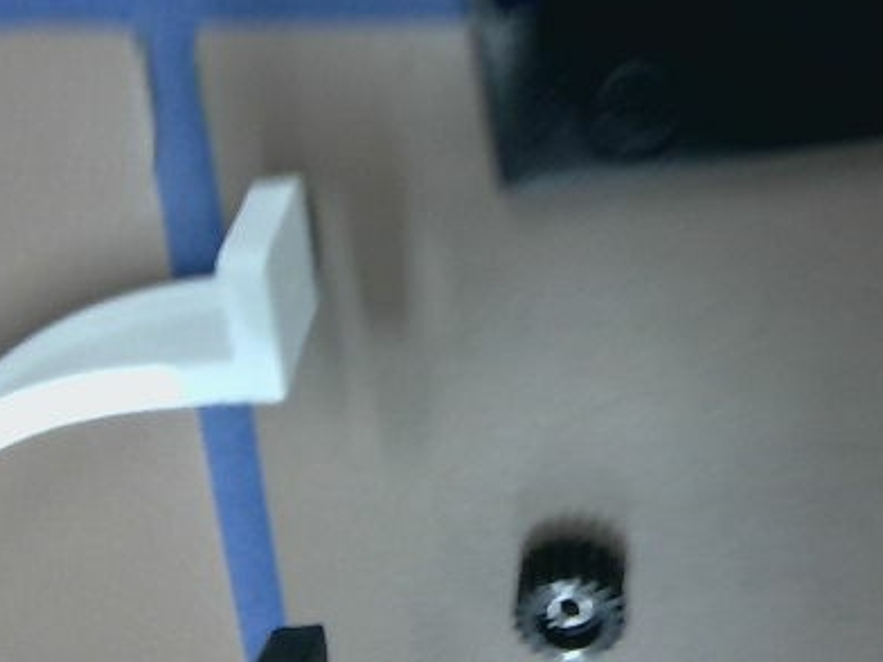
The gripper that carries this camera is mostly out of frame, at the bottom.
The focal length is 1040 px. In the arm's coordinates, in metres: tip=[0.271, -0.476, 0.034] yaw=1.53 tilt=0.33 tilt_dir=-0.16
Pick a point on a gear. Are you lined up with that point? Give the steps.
Gear: pixel (571, 575)
Going straight down, the gripper lands at: (634, 485)
Offset right in the image ≈ -0.012 m
Offset up in the image ≈ -0.016 m
Image right, in the arm's axes = (cos(yaw), sin(yaw)) = (cos(1.53), sin(1.53)) = (0.041, 0.999)
Image up, in the arm's axes = (-sin(yaw), cos(yaw)) = (-0.999, 0.041)
Move = offset right * image right + offset up * image up = -0.012 * (0.041, 0.999) + (-0.016) * (-0.999, 0.041) = (0.015, -0.013) m
Goal = tip + move = (0.271, -0.476) + (0.015, -0.013) = (0.286, -0.489) m
Distance to move = sqrt(0.015^2 + (-0.013)^2) = 0.01985 m
Lined up (within 0.02 m)? 0.01985 < 0.02, so yes
